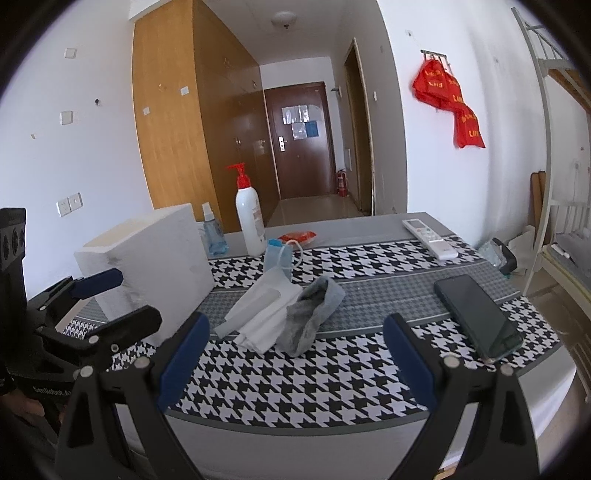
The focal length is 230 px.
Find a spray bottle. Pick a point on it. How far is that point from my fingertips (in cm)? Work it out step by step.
Where the fingertips would meet: at (297, 313), depth: about 12.9 cm
Spray bottle: at (247, 199), depth: about 43.9 cm
Ahead = object depth - fingertip depth = 43.9 - 12.9 = 31.0 cm
Right of the fingertips: about -9.8 cm
Down from the fingertips: about -14.1 cm
Total distance = sqrt(ahead^2 + right^2 + down^2) = sqrt(31.0^2 + (-9.8)^2 + (-14.1)^2) = 35.4 cm
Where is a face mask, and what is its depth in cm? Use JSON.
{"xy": [277, 255], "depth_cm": 32.7}
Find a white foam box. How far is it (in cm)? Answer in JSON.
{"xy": [157, 250], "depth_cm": 26.9}
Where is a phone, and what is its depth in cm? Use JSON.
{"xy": [485, 314], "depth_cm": 21.5}
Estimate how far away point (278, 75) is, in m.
2.98
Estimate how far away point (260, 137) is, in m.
2.91
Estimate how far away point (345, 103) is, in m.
2.61
